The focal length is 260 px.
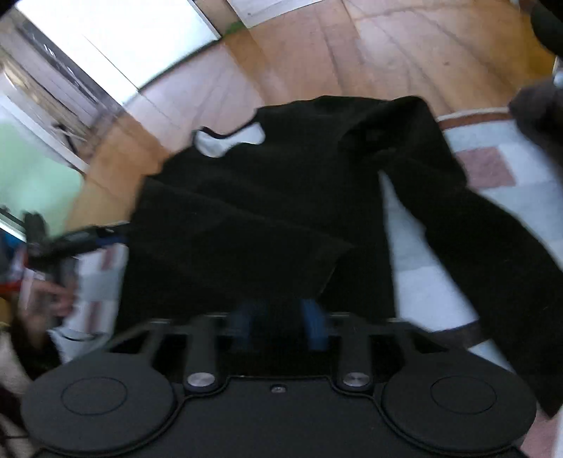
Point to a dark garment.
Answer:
(538, 106)

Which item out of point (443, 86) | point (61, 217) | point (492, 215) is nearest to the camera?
point (492, 215)

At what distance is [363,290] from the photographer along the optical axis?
187mm

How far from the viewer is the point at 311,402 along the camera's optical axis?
51 mm

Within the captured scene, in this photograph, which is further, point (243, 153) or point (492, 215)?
point (243, 153)

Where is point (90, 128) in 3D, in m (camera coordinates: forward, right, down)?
(1.870, -1.796, -1.142)

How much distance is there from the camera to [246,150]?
0.338 meters

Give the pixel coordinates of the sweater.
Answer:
(267, 211)

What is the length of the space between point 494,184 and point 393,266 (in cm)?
14.1

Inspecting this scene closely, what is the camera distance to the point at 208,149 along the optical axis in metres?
0.395

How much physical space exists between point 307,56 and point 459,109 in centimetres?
37.8

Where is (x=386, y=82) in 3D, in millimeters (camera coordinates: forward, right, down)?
(320, 167, -251)

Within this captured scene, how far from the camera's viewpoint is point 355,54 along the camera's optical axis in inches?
15.60

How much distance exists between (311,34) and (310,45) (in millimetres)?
91

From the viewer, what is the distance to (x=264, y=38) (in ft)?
2.259

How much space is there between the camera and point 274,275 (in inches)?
8.12

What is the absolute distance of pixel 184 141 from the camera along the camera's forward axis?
52.0cm

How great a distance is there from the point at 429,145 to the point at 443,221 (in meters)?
0.081

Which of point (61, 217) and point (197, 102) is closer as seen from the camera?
point (197, 102)
